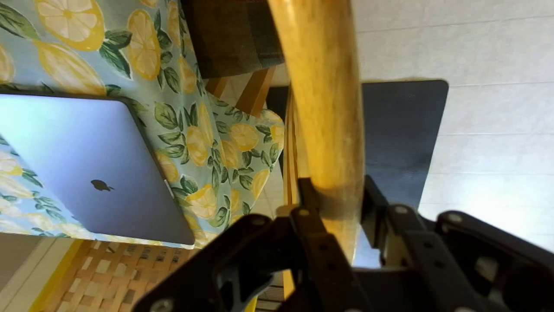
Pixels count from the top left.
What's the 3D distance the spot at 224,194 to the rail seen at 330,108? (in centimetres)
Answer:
54.6 cm
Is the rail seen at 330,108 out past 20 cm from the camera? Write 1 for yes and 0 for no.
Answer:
0
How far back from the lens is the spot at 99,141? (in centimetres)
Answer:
46.8 cm
